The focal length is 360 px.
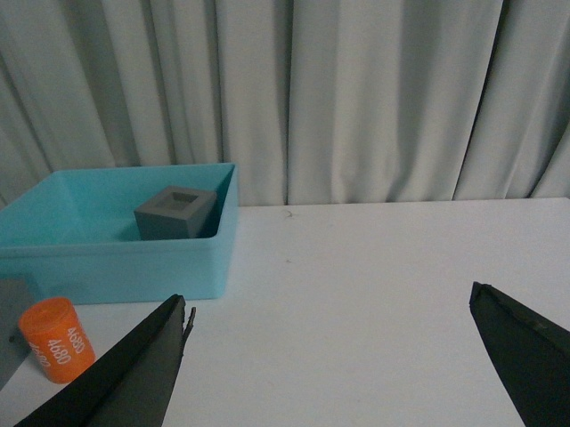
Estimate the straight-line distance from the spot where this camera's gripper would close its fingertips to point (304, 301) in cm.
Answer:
37.8

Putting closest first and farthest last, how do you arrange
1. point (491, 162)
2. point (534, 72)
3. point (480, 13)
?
point (480, 13) → point (534, 72) → point (491, 162)

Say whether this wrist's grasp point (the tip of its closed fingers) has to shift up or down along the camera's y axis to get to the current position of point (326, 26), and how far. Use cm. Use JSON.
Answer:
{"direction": "up", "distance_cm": 29.8}

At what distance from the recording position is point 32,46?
0.519 m

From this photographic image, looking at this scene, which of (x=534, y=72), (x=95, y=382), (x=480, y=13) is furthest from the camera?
(x=534, y=72)

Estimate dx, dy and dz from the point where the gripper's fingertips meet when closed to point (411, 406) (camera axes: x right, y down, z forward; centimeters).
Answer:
(11.3, 16.1, 24.0)

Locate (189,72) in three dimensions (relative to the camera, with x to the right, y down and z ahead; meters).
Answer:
(-0.148, -0.223, 0.541)

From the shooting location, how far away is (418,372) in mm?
373

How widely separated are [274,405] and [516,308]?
0.315m

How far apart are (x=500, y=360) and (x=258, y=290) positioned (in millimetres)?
414

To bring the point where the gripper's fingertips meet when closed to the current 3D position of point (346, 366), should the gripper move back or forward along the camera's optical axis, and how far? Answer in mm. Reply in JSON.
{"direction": "forward", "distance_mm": 281}

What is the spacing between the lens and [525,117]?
0.582 meters

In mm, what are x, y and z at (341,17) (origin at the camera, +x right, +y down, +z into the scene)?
(79, -285, 500)

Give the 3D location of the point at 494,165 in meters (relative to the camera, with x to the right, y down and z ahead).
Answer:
(0.380, -0.095, 0.640)

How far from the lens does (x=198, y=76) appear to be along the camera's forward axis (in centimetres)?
54.7

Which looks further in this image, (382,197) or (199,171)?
(382,197)

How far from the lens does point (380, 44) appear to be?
0.543 m

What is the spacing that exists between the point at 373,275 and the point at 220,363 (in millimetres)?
244

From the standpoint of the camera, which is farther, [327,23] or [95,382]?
[327,23]

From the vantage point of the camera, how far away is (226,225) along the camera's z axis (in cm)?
48.0

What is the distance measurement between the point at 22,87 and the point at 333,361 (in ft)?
2.003

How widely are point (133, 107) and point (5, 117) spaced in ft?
0.740

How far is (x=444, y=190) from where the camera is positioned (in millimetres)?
675

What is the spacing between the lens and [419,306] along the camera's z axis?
17.92 inches

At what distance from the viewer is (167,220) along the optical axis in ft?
1.633

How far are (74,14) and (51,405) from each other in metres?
0.635

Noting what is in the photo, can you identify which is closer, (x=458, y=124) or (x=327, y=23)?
(x=327, y=23)
